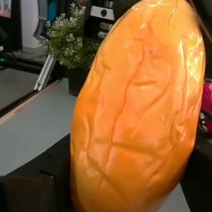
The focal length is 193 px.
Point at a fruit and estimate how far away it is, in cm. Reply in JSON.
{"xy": [135, 109], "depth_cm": 6.8}
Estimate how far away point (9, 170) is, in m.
0.26
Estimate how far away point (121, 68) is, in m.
0.07
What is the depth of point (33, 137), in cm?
33.1
